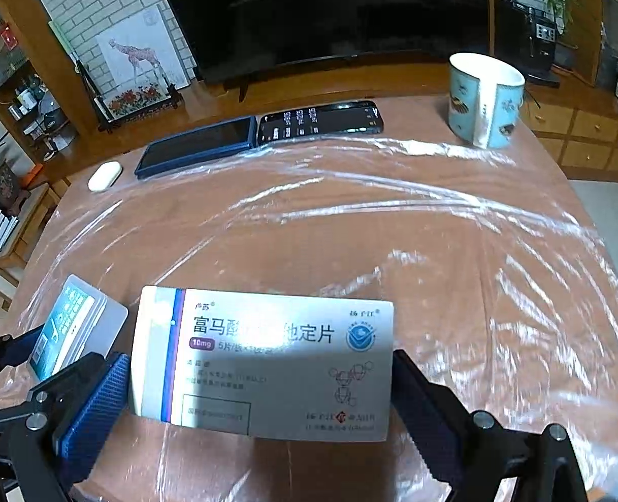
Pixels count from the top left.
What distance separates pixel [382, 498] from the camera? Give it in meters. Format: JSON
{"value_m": 0.14}

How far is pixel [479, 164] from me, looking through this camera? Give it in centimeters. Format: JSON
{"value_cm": 27}

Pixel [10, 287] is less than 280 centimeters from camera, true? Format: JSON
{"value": true}

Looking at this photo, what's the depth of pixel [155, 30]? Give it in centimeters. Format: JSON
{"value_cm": 113}

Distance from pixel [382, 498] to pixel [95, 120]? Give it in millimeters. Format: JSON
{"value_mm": 1933}

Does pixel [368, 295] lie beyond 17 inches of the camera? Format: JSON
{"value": false}

